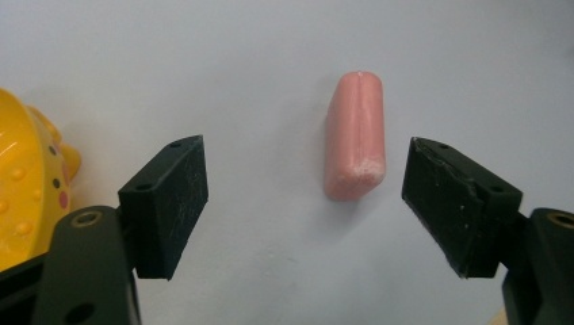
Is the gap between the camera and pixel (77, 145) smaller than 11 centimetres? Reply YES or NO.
NO
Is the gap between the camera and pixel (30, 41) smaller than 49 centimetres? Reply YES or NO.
YES
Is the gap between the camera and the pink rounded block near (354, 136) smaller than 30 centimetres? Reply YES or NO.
YES
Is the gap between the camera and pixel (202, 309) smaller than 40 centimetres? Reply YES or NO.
YES
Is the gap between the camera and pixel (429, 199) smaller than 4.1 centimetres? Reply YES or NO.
NO
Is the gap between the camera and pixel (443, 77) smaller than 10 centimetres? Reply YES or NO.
NO
